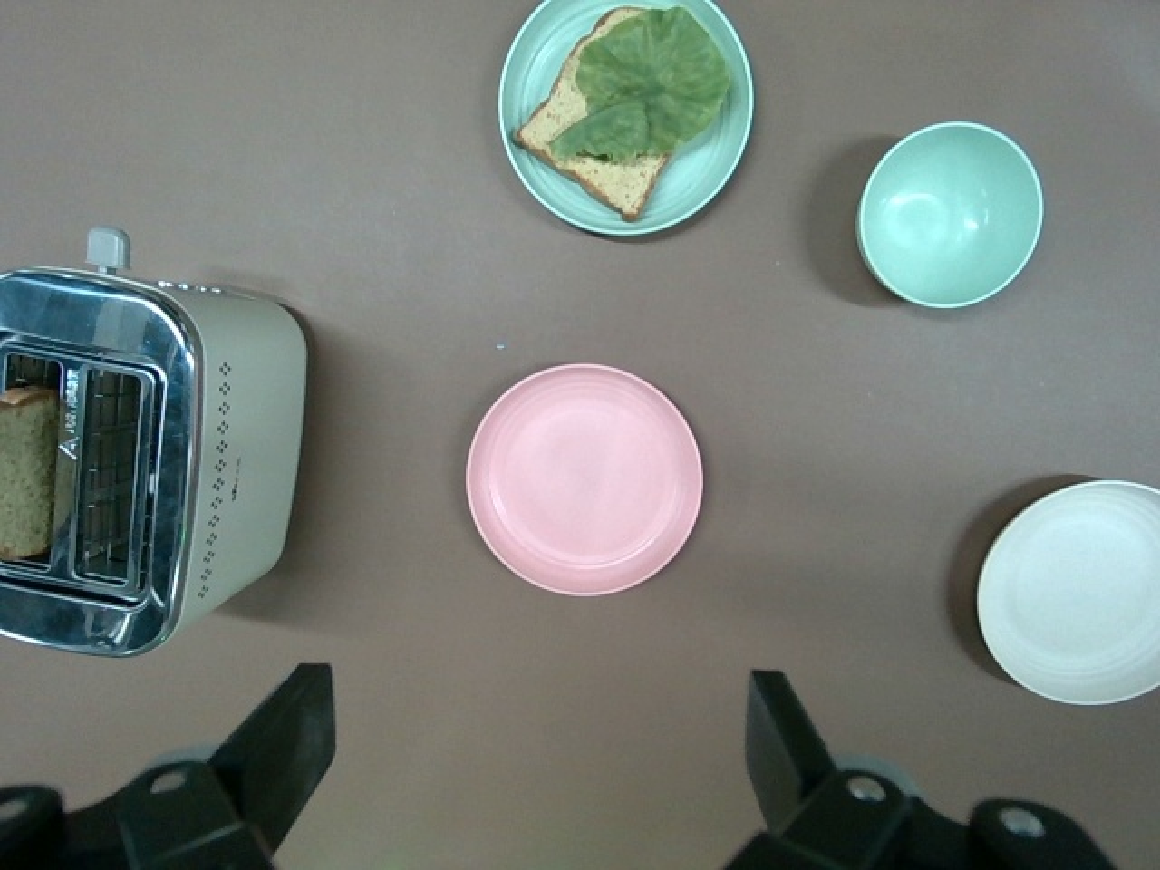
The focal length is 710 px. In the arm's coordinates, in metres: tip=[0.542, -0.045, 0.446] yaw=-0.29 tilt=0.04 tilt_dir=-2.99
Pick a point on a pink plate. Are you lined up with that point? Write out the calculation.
Pink plate: at (586, 461)
Spot straight below the gripper: (593, 459)
Gap right in the image ≈ -0.007 m
Gap up in the image ≈ -0.002 m
Image right, in the arm's axes = (cos(yaw), sin(yaw)) = (cos(-0.29), sin(-0.29)) = (0.958, -0.286)
Image up, in the arm's axes = (-sin(yaw), cos(yaw)) = (0.286, 0.958)
Move = gap right * image right + gap up * image up = -0.007 * (0.958, -0.286) + (-0.002) * (0.286, 0.958) = (-0.007, 0.000) m
Goal = tip + move = (0.542, -0.045) + (-0.007, 0.000) = (0.535, -0.045) m
Length of the move = sqrt((-0.007)^2 + 0.000^2) = 0.007 m
Lined up (within 0.02 m)? 0.007 < 0.02, so yes
